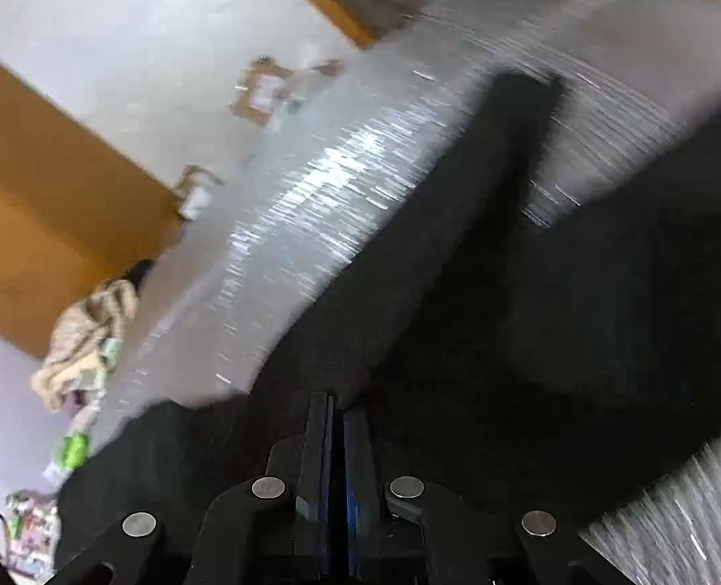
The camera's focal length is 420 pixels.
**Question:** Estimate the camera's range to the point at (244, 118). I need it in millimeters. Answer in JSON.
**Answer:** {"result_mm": 1425}

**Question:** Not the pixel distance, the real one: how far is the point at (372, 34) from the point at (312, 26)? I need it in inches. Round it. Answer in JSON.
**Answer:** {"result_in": 8}

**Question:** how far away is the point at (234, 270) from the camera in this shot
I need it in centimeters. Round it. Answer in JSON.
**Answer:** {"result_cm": 43}

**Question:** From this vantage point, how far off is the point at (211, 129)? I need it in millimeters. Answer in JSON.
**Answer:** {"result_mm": 1446}

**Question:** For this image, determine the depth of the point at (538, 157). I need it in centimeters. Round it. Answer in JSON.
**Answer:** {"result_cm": 21}

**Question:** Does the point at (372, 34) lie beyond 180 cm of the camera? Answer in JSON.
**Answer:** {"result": false}

